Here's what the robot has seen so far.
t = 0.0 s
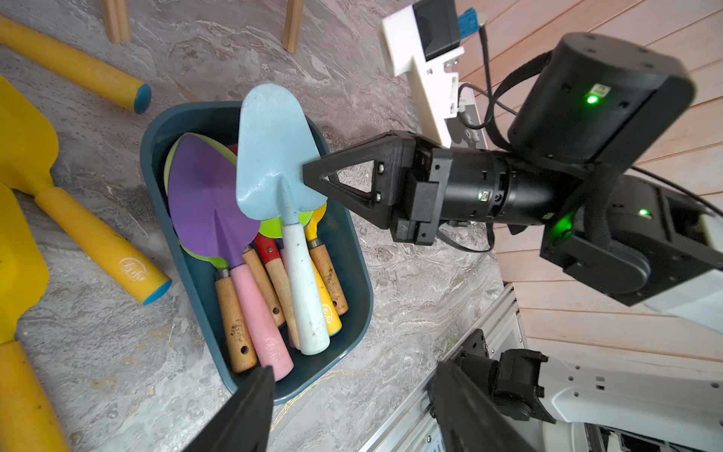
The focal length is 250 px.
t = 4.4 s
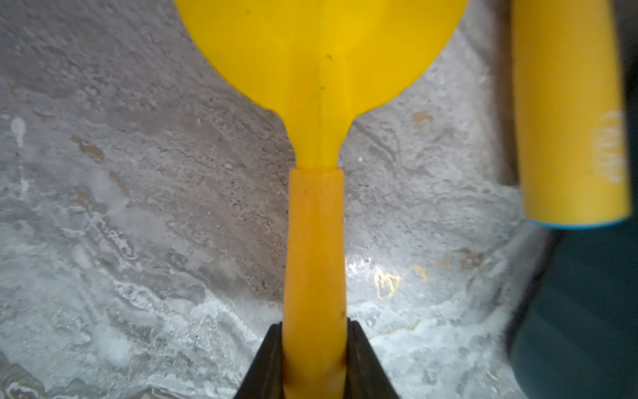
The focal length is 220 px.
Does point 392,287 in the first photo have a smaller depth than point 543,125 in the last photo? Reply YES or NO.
NO
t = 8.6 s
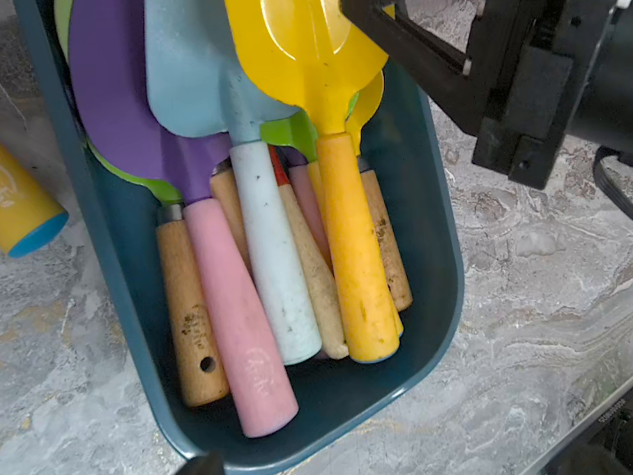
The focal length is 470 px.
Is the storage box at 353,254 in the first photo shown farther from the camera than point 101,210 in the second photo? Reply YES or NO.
YES
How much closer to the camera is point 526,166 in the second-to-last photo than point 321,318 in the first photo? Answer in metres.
0.110 m
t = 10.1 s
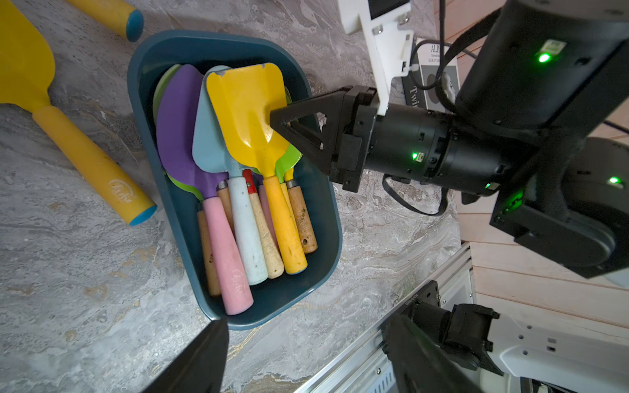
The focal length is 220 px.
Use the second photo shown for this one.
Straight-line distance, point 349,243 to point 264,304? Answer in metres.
around 0.050 m
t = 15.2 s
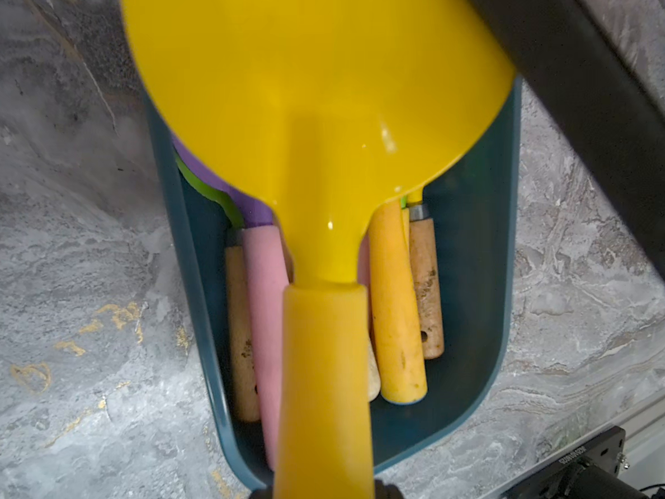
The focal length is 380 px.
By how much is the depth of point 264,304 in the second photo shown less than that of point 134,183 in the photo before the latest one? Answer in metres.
0.078 m
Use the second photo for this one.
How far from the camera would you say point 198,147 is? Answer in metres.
around 0.086 m
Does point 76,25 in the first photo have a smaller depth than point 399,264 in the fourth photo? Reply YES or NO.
YES
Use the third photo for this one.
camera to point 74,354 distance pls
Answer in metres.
around 0.241 m
